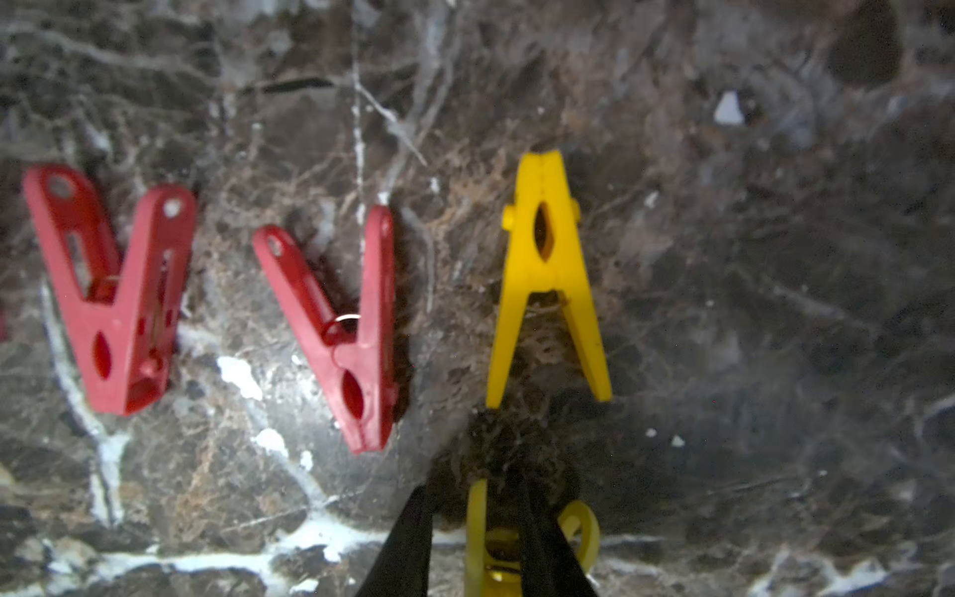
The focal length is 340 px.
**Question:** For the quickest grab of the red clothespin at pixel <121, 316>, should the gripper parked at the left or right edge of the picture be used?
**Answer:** Left

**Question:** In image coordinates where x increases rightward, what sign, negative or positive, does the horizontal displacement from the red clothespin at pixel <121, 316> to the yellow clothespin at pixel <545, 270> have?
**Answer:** Positive

